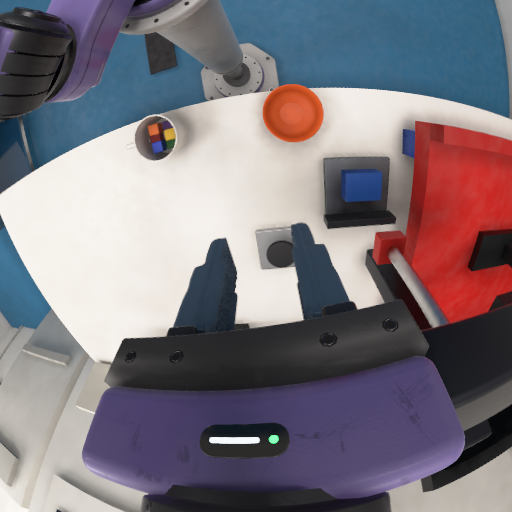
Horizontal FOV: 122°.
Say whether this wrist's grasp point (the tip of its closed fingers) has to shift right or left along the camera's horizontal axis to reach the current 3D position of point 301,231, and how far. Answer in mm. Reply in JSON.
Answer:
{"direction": "right", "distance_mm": 21}

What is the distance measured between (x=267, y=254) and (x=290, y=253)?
0.052m

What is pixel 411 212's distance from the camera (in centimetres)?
41.5

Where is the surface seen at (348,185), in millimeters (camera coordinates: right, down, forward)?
(181, -138, 431)

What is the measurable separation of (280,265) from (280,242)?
0.061 meters

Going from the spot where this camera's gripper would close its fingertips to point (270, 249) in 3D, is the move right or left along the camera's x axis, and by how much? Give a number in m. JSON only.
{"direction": "right", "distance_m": 0.028}

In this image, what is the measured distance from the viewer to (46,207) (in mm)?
525

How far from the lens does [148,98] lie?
3.233 ft

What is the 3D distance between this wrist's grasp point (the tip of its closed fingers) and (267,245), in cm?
40.4

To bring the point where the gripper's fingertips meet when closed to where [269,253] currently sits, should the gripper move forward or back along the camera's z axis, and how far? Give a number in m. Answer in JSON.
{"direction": "forward", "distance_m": 0.384}

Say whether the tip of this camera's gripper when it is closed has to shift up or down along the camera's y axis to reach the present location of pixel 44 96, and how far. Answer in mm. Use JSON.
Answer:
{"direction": "up", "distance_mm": 126}

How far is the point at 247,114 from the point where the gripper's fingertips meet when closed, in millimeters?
373

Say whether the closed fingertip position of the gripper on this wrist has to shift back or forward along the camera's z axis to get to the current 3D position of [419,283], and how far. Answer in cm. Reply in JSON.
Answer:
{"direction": "forward", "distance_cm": 10.2}

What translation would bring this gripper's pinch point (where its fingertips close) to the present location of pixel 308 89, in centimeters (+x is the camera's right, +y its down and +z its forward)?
(8.7, -28.6, 18.8)

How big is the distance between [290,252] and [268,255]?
0.164 feet

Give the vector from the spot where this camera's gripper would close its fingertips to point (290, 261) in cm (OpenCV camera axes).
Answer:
(7.5, 1.7, 39.3)

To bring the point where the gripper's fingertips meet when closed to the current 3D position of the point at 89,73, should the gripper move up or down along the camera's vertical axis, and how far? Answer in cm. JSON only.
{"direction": "up", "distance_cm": 16.0}

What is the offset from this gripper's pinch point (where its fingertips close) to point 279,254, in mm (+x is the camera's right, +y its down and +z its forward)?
(49, 1, 384)

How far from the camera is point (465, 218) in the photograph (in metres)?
0.367

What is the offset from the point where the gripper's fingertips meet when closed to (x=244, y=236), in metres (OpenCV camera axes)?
(-0.031, -0.041, 0.404)
